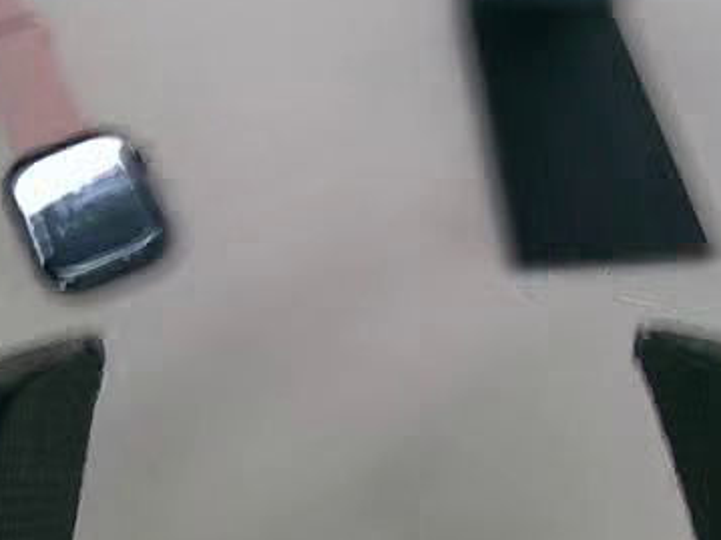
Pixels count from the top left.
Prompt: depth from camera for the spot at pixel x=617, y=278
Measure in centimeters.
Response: 20.2

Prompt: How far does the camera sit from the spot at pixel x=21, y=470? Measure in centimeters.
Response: 7.0

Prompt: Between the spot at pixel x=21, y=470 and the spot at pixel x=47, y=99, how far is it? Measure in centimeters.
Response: 17.0

